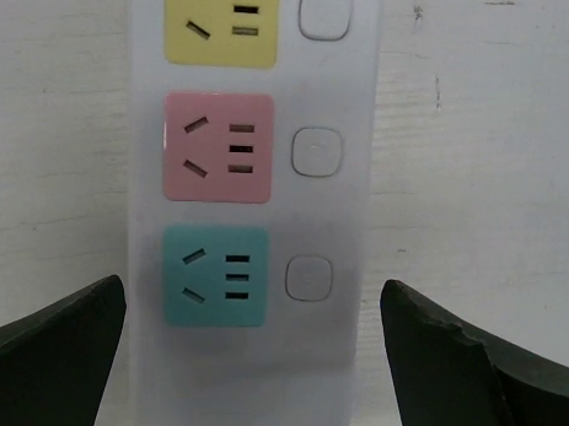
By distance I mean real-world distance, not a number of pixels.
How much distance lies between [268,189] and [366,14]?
62mm

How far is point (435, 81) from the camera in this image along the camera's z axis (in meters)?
0.185

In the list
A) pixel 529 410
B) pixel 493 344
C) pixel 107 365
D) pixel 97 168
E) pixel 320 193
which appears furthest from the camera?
pixel 97 168

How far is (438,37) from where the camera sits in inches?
7.21

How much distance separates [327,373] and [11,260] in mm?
127

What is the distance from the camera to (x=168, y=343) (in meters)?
0.160

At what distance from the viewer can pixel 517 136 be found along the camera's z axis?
0.191 metres

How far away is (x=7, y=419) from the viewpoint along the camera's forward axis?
83 mm

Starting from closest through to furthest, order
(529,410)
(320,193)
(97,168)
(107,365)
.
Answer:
(529,410), (107,365), (320,193), (97,168)

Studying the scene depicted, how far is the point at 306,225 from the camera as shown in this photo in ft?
0.521

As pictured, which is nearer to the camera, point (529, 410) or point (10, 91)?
point (529, 410)

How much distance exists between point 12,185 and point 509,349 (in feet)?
0.565

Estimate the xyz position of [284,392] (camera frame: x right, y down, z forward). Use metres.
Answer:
(0.000, 0.063, 0.166)

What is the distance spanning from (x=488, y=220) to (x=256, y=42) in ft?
0.377

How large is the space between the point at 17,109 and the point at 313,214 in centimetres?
11.5

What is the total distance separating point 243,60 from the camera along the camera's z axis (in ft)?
0.490

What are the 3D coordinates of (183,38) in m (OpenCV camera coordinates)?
(-0.031, -0.053, 0.147)

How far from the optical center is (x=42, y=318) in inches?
4.16

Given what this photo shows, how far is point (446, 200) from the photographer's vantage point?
7.55 inches

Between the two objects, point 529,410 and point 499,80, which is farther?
point 499,80

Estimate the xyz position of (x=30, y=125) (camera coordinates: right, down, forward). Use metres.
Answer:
(-0.093, -0.032, 0.175)

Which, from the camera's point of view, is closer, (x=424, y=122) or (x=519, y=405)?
(x=519, y=405)

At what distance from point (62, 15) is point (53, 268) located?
93mm
